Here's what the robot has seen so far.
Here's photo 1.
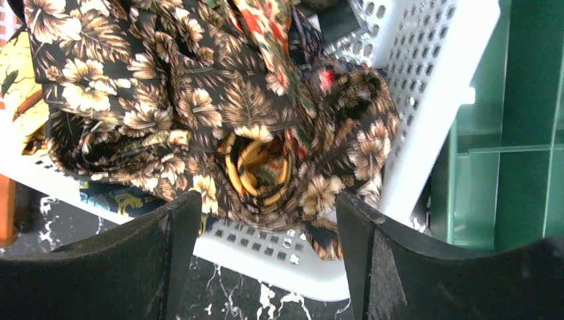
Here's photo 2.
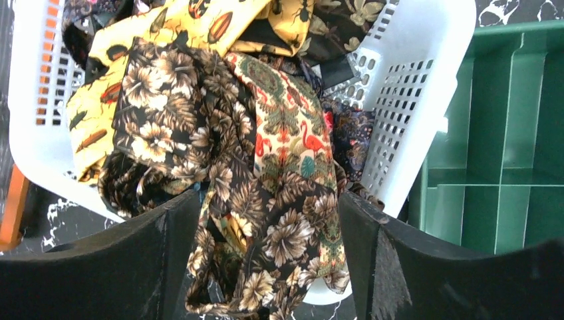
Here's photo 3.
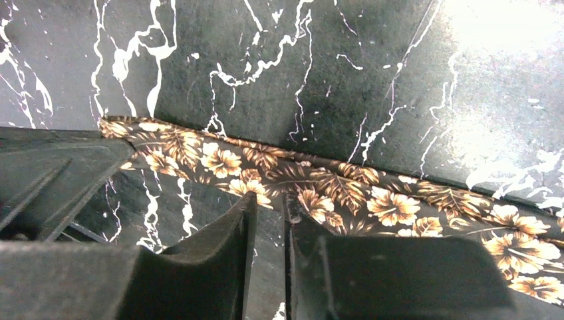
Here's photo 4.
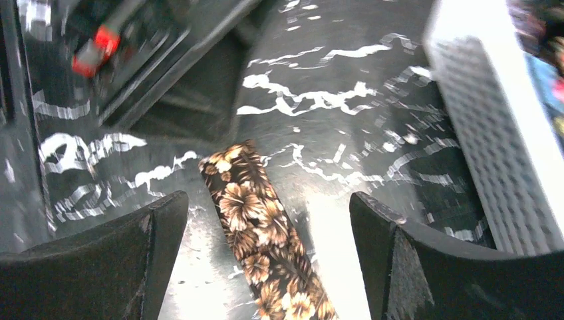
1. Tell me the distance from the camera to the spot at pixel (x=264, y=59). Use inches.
Depth: 10.2 inches.
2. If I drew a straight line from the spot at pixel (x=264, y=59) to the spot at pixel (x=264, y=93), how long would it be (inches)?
About 1.3 inches, straight-line.
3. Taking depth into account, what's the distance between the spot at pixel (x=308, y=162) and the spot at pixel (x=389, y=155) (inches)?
I get 2.8 inches.
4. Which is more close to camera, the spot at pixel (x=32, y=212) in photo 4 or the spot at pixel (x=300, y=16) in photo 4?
The nearer one is the spot at pixel (x=32, y=212) in photo 4.
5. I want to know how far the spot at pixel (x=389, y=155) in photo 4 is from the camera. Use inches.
Roughly 9.9 inches.
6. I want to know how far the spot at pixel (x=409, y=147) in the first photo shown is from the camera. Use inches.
About 6.6 inches.
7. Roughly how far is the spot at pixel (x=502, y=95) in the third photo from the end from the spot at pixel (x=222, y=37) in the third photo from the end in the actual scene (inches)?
I'd say 8.7 inches.
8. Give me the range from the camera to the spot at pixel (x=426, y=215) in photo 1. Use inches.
The camera is 11.0 inches from the spot at pixel (x=426, y=215) in photo 1.
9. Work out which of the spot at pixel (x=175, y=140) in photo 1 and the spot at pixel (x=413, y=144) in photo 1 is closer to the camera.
Looks like the spot at pixel (x=413, y=144) in photo 1.
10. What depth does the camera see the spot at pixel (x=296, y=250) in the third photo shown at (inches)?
The camera is 2.8 inches from the spot at pixel (x=296, y=250) in the third photo shown.
